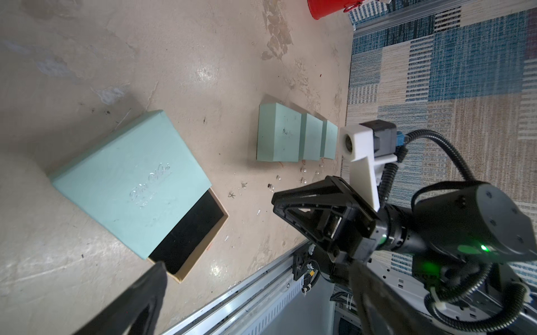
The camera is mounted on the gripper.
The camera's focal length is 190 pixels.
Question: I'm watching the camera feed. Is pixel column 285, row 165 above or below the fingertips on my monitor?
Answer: Pixel column 285, row 165 appears above the fingertips in the image.

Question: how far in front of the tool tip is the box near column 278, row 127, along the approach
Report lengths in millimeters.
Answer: 234 mm forward.

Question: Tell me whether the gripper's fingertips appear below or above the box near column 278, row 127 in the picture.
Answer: The gripper's fingertips appear below the box near column 278, row 127 in the picture.

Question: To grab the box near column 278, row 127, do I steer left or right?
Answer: Going by the photo, right.

